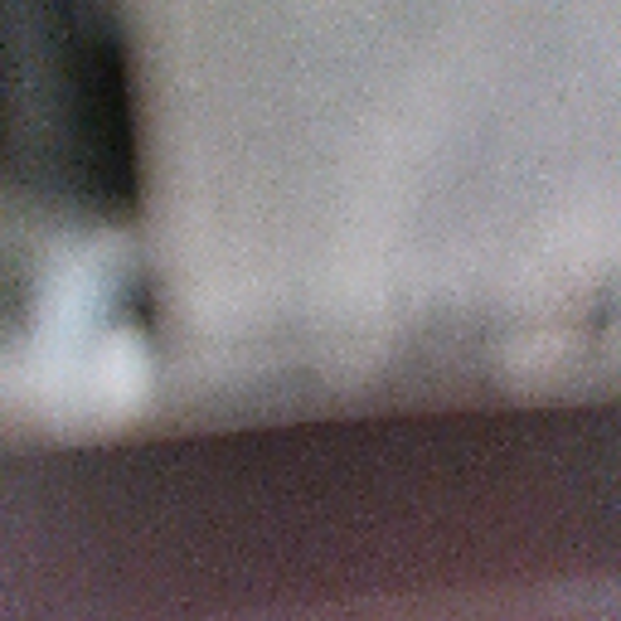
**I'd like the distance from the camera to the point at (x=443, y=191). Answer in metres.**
0.164 m

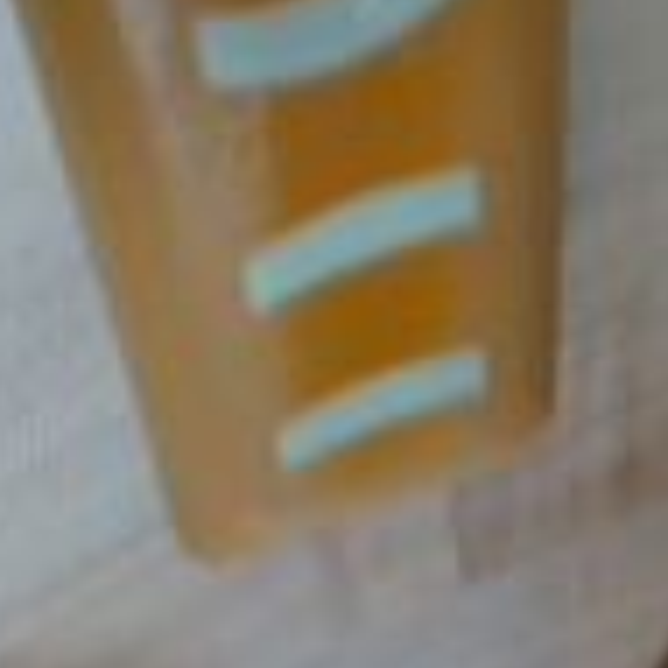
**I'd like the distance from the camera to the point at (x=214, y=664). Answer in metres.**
0.145 m

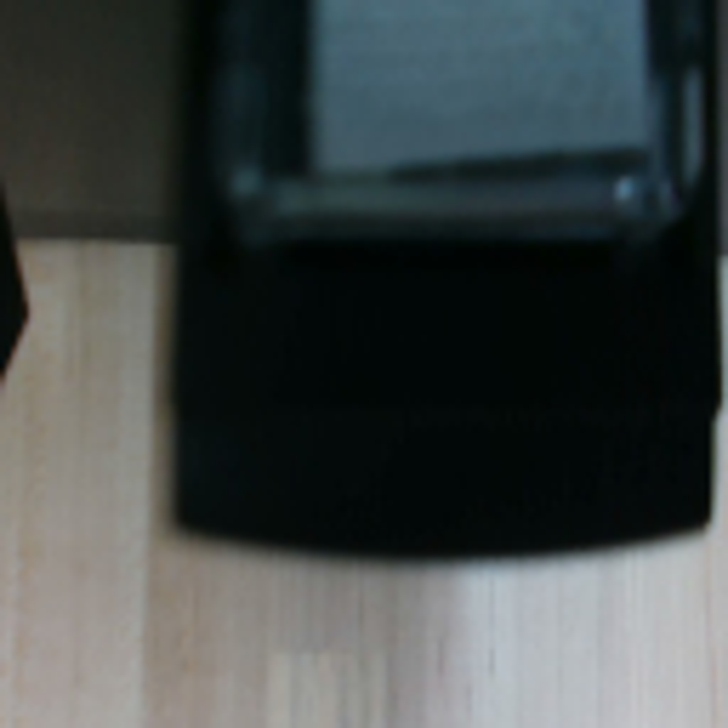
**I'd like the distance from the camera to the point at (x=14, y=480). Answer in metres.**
0.188 m

